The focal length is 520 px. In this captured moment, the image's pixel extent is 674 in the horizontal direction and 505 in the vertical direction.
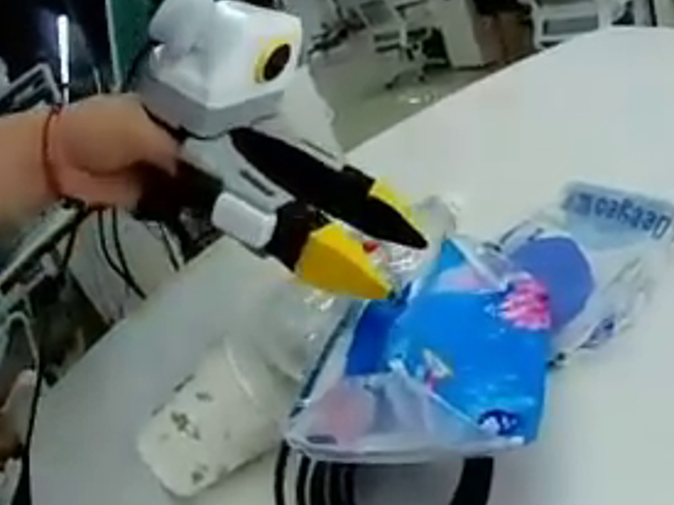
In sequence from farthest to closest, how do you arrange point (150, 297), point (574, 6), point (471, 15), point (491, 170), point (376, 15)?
point (376, 15) → point (471, 15) → point (574, 6) → point (150, 297) → point (491, 170)

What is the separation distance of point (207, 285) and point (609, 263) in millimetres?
406

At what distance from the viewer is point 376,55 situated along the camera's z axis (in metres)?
4.834

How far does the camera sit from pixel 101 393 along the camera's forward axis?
1.549 ft

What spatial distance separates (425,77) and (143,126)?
4.520 m

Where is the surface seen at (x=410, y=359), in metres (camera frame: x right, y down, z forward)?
(0.027, 0.040, 0.190)

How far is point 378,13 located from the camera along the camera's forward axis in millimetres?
4717

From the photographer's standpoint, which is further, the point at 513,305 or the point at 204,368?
the point at 204,368

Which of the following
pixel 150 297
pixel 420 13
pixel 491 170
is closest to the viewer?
pixel 491 170

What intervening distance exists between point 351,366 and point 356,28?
5431 millimetres

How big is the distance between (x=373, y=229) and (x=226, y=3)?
16.0cm

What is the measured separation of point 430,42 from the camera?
4408mm

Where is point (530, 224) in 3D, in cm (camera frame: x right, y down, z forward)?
(13.4, -2.2, 34.5)

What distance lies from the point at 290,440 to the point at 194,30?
198mm

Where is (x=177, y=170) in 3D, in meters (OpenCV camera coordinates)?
(-0.086, -0.045, 0.264)

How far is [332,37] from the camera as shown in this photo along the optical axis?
5.269 m

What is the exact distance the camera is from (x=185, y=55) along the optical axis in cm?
24.7

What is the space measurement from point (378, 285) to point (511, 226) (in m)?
0.185

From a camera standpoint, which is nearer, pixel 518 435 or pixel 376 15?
pixel 518 435

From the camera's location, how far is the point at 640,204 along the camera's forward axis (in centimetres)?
28.2

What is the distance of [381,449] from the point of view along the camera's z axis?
17.8 cm

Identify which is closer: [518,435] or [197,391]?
[518,435]

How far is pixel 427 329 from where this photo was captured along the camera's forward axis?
0.218 metres
